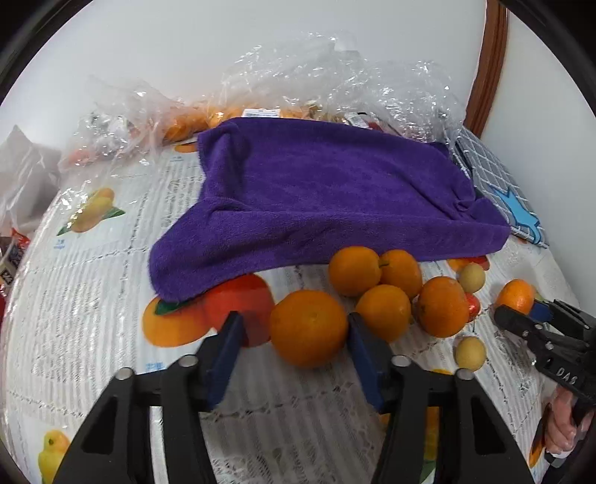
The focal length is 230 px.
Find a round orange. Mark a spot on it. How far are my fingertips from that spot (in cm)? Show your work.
Where the fingertips would meet: at (294, 317), depth ~ 13.1 cm
Round orange: at (354, 271), depth ~ 12.8 cm
Forward = object depth - fingertip depth = 12.8 - 13.1 = -0.3 cm
Right of the fingertips ~ 3.5 cm
Down from the fingertips ~ -2.7 cm
Distance = sqrt(forward**2 + right**2 + down**2) = sqrt((-0.3)**2 + 3.5**2 + (-2.7)**2) = 4.4 cm
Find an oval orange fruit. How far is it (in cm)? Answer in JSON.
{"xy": [386, 308], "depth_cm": 11.2}
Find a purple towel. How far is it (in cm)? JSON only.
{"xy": [290, 192], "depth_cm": 20.5}
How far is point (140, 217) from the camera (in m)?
0.168
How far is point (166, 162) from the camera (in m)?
0.231
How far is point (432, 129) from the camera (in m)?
0.324
